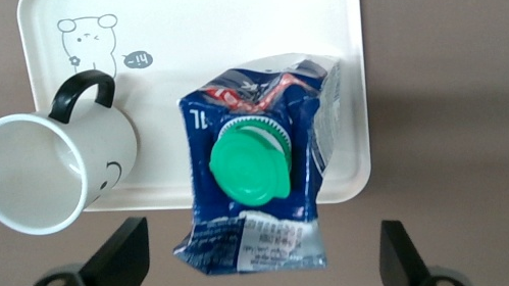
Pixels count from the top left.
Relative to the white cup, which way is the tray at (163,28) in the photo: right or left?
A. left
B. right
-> B
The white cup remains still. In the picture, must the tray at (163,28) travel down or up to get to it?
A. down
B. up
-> A
